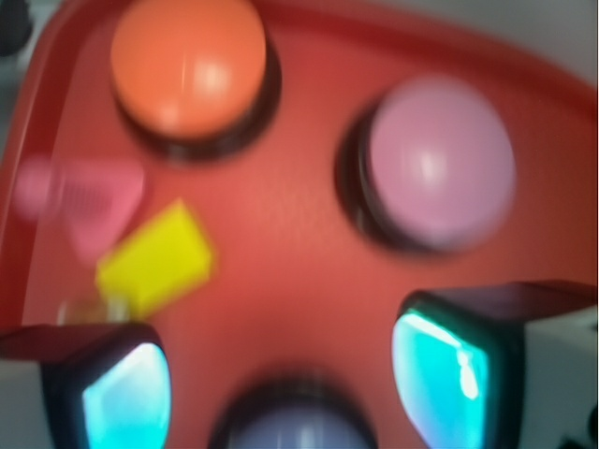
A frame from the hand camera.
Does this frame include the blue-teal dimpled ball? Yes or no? no
Give me the depth of the spot at 43,312. A rough figure will do. 0.16 m
Estimate depth: the pink button. A rough figure will do. 0.14 m
camera to the lavender-blue button distance pls
A rough figure will do. 0.13 m
